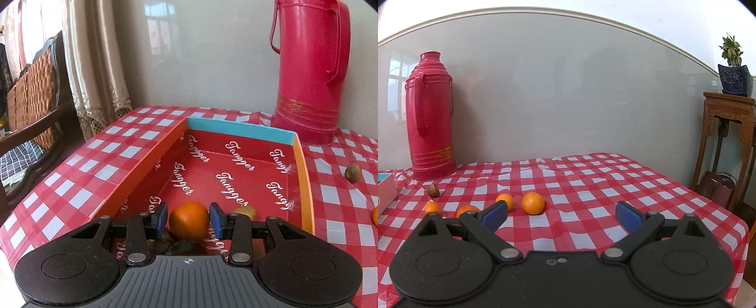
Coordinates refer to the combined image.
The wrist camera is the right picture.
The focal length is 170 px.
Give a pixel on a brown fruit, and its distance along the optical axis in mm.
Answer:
(433, 189), 301 mm

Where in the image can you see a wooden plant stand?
(746, 133)

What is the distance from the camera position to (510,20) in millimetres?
446

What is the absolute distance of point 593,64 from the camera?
567mm

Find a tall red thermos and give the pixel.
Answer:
[431, 118]

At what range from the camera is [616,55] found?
0.58m

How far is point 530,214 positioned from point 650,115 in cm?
66.6

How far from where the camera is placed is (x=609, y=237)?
0.753ft

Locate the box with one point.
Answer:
(386, 189)

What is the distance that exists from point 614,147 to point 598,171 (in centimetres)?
24.7

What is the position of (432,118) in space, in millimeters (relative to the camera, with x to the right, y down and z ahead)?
(-336, -109, 354)

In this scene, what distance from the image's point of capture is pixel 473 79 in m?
0.48

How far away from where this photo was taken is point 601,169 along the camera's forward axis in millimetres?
496

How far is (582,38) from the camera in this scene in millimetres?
531

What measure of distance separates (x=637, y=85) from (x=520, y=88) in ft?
1.54

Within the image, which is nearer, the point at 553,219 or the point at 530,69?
the point at 553,219

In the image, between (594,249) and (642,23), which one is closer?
(594,249)

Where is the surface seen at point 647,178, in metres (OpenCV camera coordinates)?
(0.228, 0.047, 0.434)

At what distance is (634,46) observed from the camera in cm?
58.6

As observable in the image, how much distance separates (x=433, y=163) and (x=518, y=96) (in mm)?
333

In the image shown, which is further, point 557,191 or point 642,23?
point 642,23
